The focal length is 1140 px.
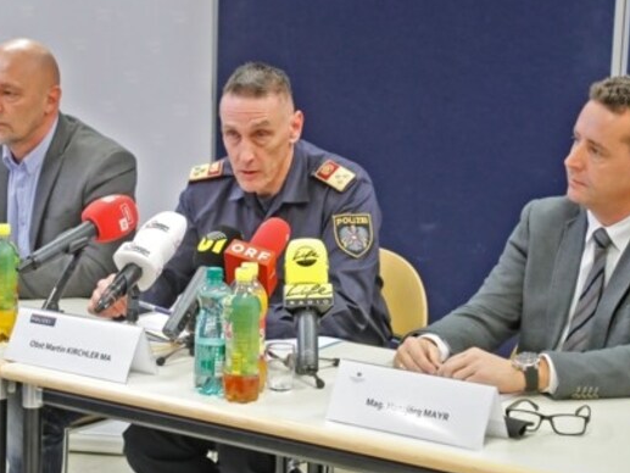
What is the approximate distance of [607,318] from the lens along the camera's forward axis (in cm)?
247

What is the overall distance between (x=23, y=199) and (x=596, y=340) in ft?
5.64

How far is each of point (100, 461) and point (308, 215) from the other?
1755 mm

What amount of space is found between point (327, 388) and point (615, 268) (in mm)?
697

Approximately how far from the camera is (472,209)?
4.23 metres

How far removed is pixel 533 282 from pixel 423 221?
67.0 inches

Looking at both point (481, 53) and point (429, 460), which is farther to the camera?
point (481, 53)

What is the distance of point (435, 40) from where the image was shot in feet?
13.8

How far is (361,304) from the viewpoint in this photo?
2848 mm

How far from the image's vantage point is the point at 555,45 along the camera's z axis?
13.2ft

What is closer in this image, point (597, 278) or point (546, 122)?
point (597, 278)

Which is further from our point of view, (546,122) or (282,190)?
(546,122)

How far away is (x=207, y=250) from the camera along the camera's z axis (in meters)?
2.46

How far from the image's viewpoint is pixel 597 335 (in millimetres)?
2481

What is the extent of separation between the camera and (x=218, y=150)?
4.54 metres

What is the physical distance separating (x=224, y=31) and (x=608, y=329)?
8.38ft

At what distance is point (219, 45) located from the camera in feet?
15.1

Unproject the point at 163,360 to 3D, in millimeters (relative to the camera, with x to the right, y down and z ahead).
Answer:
(-324, 265, 2446)

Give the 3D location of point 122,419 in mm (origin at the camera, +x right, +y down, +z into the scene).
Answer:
(-384, 366, 2273)

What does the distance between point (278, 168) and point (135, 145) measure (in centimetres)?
128

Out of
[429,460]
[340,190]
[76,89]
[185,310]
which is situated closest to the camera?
[429,460]

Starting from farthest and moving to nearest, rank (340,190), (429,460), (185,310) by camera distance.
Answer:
(340,190) → (185,310) → (429,460)

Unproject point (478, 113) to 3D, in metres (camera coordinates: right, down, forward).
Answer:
(0.59, -0.44, 4.17)
